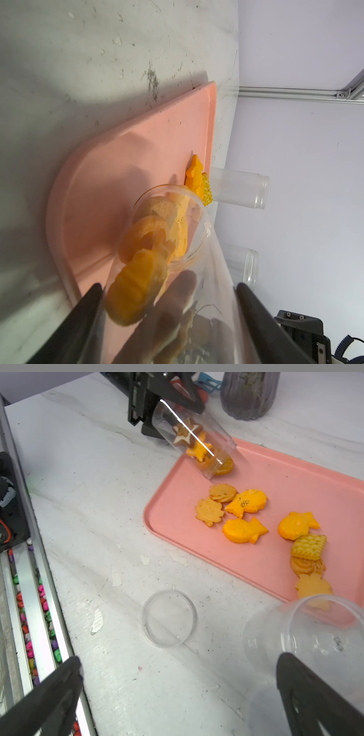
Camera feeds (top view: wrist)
Point (38, 310) — depth? (in cm) Tell me briefly.
It's roughly 9.0 centimetres from the lens.

Point (355, 194) — depth? (in cm) Tell me briefly.
It's roughly 76.4 centimetres from the lens.

Point (51, 134) — depth? (in cm) Tell me briefly.
It's roughly 8.1 centimetres from the lens.

The pink tray seen at (137, 156) — depth? (in cm) Tell me briefly.
It's roughly 14.3 centimetres from the lens.

Point (198, 47) — depth? (in cm) Tell me briefly.
It's roughly 24.4 centimetres from the lens.

Point (121, 182) — depth? (in cm) Tell me briefly.
It's roughly 13.1 centimetres from the lens.

